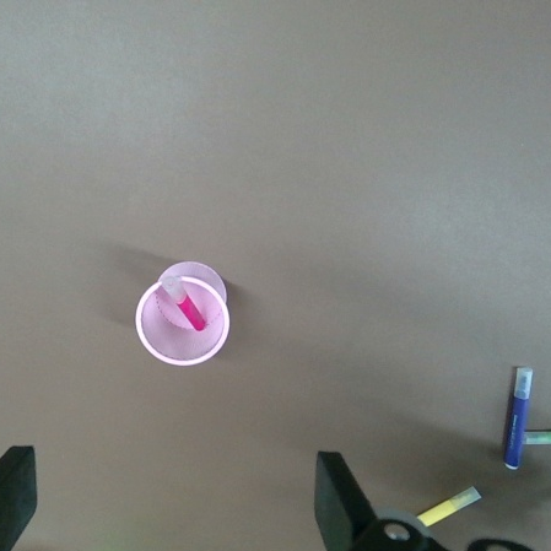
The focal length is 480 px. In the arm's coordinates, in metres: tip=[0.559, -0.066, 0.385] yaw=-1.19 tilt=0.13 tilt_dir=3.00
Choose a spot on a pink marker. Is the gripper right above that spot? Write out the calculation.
Pink marker: at (171, 282)
Where the gripper would land: (217, 292)
Error right in the image: about -0.038 m
Error up in the image: about 0.024 m
Image right, in the arm's axes = (cos(yaw), sin(yaw)) = (cos(-1.19), sin(-1.19)) = (0.372, -0.928)
Image up, in the arm's axes = (-sin(yaw), cos(yaw)) = (0.928, 0.372)
Move = error right * image right + error up * image up = -0.038 * (0.372, -0.928) + 0.024 * (0.928, 0.372) = (0.008, 0.044) m
Goal = tip + move = (0.559, -0.066) + (0.008, 0.044) = (0.567, -0.022) m
Distance to move = sqrt(0.008^2 + 0.044^2) = 0.045 m
Lined up (within 0.02 m)? 0.045 >= 0.02, so no
